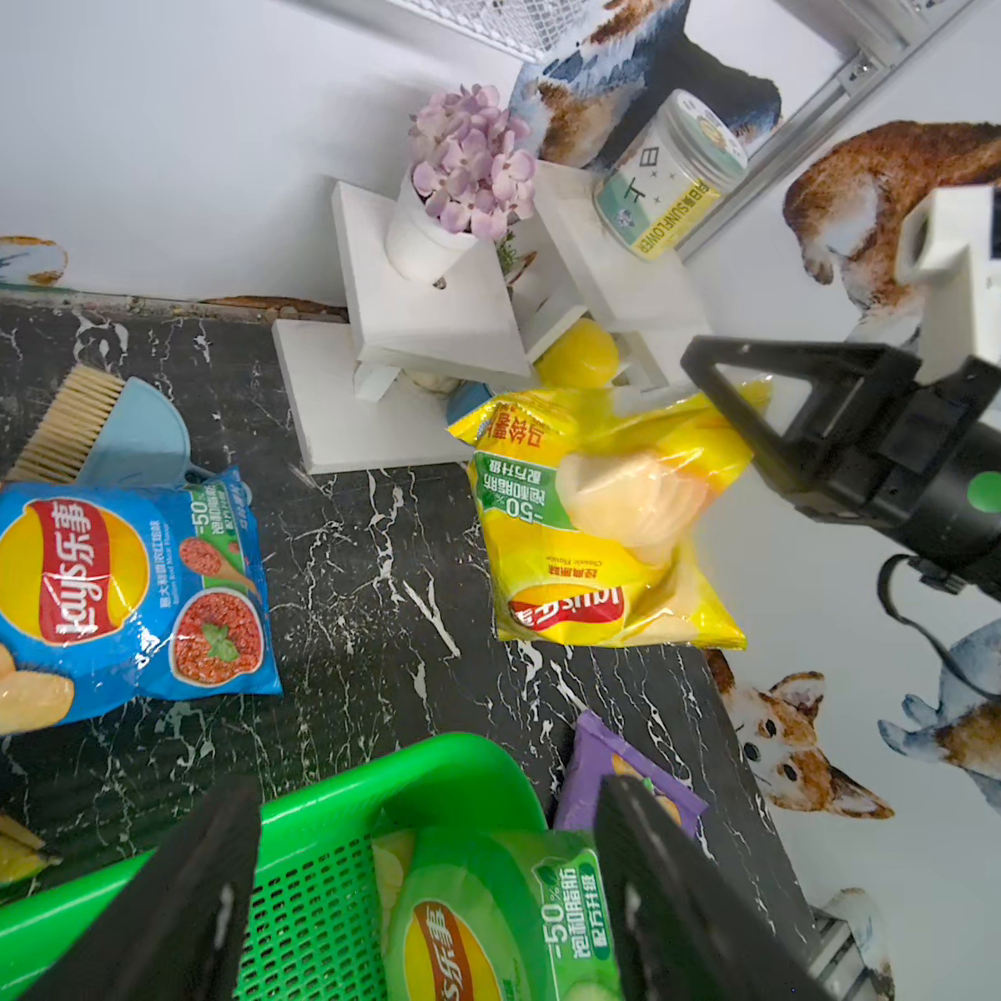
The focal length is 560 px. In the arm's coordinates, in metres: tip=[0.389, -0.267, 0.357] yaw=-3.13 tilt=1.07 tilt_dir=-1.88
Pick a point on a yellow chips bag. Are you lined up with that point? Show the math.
Yellow chips bag: pixel (592, 520)
Where the gripper would land, going straight down: (160, 819)
Offset right in the image ≈ 0.147 m
Offset up in the image ≈ 0.125 m
Image right, in the arm's axes = (cos(yaw), sin(yaw)) = (cos(-3.13), sin(-3.13)) = (-1.000, -0.012)
Image up, in the arm's axes = (-sin(yaw), cos(yaw)) = (0.012, -1.000)
Move = offset right × image right + offset up × image up = 0.147 × (-1.000, -0.012) + 0.125 × (0.012, -1.000) = (-0.145, -0.127) m
New position = tip + move = (0.389, -0.267) + (-0.145, -0.127) = (0.244, -0.394) m
Distance to move = √((-0.145)² + (-0.127)²) = 0.193 m
Lined up (within 0.02 m)? 0.193 ≥ 0.02, so no
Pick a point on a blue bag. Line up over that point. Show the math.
Blue bag: pixel (67, 600)
Where the gripper would land, going straight down: (160, 819)
Offset right in the image ≈ -0.079 m
Offset up in the image ≈ 0.098 m
Image right, in the arm's axes = (cos(yaw), sin(yaw)) = (cos(-3.13), sin(-3.13)) = (-1.000, -0.012)
Image up, in the arm's axes = (-sin(yaw), cos(yaw)) = (0.012, -1.000)
Move = offset right × image right + offset up × image up = -0.079 × (-1.000, -0.012) + 0.098 × (0.012, -1.000) = (0.080, -0.097) m
New position = tip + move = (0.389, -0.267) + (0.080, -0.097) = (0.469, -0.364) m
Distance to move = √(0.080² + (-0.097)²) = 0.126 m
Already lined up (within 0.02 m)? 0.126 ≥ 0.02, so no
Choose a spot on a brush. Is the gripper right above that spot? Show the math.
Brush: pixel (67, 425)
Where the gripper would land, going straight down: (160, 819)
Offset right in the image ≈ -0.117 m
Offset up in the image ≈ 0.238 m
Image right, in the arm's axes = (cos(yaw), sin(yaw)) = (cos(-3.13), sin(-3.13)) = (-1.000, -0.012)
Image up, in the arm's axes = (-sin(yaw), cos(yaw)) = (0.012, -1.000)
Move = offset right × image right + offset up × image up = -0.117 × (-1.000, -0.012) + 0.238 × (0.012, -1.000) = (0.120, -0.237) m
New position = tip + move = (0.389, -0.267) + (0.120, -0.237) = (0.509, -0.504) m
Distance to move = √(0.120² + (-0.237)²) = 0.266 m
Lined up (within 0.02 m)? 0.266 ≥ 0.02, so no
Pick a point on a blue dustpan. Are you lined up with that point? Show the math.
Blue dustpan: pixel (133, 434)
Where the gripper would land, going straight down: (160, 819)
Offset right in the image ≈ -0.074 m
Offset up in the image ≈ 0.246 m
Image right, in the arm's axes = (cos(yaw), sin(yaw)) = (cos(-3.13), sin(-3.13)) = (-1.000, -0.012)
Image up, in the arm's axes = (-sin(yaw), cos(yaw)) = (0.012, -1.000)
Move = offset right × image right + offset up × image up = -0.074 × (-1.000, -0.012) + 0.246 × (0.012, -1.000) = (0.077, -0.245) m
New position = tip + move = (0.389, -0.267) + (0.077, -0.245) = (0.466, -0.512) m
Distance to move = √(0.077² + (-0.245)²) = 0.257 m
Lined up (within 0.02 m)? 0.257 ≥ 0.02, so no
